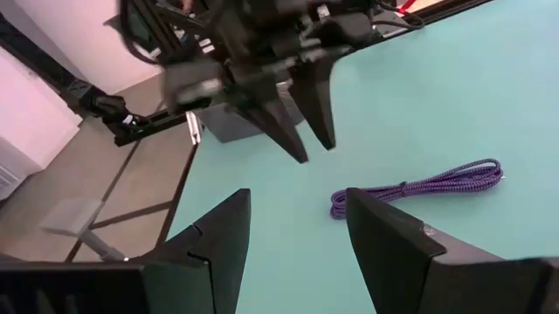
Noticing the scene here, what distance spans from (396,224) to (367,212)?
0.013m

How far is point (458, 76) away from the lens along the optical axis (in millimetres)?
379

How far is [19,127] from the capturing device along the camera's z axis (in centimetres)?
288.1

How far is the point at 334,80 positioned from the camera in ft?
1.623

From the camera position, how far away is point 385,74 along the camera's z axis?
0.448 m

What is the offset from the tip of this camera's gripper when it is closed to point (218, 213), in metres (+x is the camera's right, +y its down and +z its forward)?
(-0.027, -0.002, -0.028)

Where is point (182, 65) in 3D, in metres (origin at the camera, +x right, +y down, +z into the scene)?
(-0.063, -0.058, 0.185)

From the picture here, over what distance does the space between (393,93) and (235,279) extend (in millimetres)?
397

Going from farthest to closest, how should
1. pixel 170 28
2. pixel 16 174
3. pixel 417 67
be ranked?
1. pixel 16 174
2. pixel 170 28
3. pixel 417 67

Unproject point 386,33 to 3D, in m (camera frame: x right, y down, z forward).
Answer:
(0.199, -0.221, 0.517)

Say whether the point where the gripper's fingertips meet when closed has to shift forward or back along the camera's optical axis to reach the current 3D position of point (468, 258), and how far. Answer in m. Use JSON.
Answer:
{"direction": "back", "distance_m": 0.050}

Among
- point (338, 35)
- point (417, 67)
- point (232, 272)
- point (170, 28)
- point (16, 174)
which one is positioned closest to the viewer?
point (232, 272)

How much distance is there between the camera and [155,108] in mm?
3120

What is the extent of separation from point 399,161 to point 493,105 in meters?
0.127

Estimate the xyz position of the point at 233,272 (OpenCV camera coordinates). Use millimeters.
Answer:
(-12, 32, 76)

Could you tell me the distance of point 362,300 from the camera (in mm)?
243

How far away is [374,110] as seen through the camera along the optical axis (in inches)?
15.83

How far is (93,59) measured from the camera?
3.533m

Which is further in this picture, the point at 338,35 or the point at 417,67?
the point at 417,67

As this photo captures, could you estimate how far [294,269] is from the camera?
0.944 ft

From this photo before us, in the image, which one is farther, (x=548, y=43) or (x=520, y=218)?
(x=548, y=43)

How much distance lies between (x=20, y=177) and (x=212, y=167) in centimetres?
375.2

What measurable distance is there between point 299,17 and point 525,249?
253 millimetres

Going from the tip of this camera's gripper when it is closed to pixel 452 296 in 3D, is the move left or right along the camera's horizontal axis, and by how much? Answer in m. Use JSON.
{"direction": "right", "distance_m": 0.023}

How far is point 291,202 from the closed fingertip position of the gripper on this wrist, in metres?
0.244

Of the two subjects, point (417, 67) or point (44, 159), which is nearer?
point (417, 67)

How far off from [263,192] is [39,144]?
3687mm
